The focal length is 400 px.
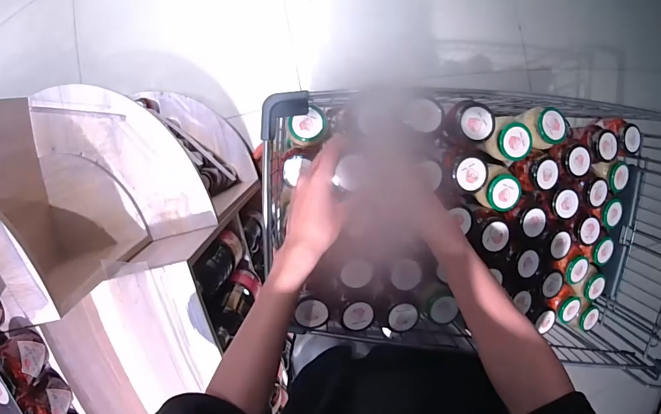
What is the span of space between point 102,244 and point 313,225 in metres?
0.593

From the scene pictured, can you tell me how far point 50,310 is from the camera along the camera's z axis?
1.392 ft

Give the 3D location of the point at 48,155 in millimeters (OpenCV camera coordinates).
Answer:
(-632, -139, 730)

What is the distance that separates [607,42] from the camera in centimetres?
125.3

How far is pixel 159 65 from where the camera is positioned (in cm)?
132.9

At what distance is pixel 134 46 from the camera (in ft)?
4.282

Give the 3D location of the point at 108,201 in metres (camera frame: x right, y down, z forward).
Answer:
(-0.462, -0.027, 0.742)

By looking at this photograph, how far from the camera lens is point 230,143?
4.231 feet

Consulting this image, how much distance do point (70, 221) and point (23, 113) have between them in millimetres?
278

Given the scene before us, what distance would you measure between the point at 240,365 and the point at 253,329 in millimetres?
41

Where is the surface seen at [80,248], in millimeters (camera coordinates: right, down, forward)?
(-568, 69, 774)

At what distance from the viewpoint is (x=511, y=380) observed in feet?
1.124

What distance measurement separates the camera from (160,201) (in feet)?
2.458

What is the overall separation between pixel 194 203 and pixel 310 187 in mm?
377

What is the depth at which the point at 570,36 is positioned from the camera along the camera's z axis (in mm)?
1267

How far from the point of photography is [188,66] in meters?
1.330
